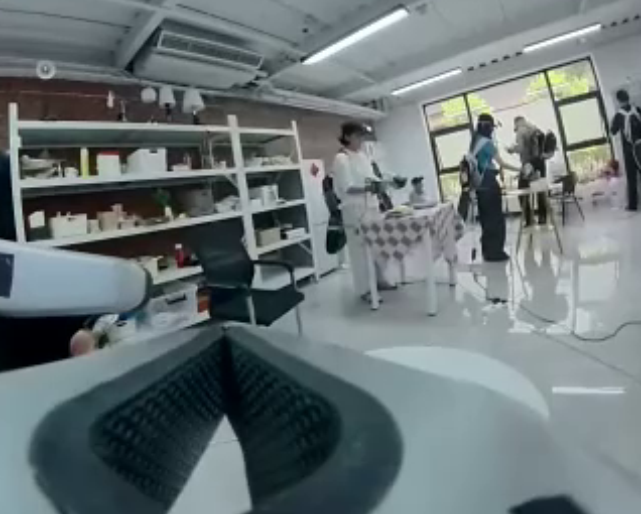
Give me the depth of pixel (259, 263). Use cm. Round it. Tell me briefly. Seen from the camera, pixel (259, 263) lies at a depth of 229 centimeters.
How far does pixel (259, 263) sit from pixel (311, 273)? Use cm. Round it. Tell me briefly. From pixel (311, 273) to pixel (259, 263) it is 158 centimeters.
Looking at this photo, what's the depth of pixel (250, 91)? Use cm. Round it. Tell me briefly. The depth of pixel (250, 91) is 346 centimeters.
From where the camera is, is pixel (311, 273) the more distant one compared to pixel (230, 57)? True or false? True
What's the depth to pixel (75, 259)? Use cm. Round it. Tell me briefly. The z-distance from the camera to pixel (75, 259) is 11 centimeters.
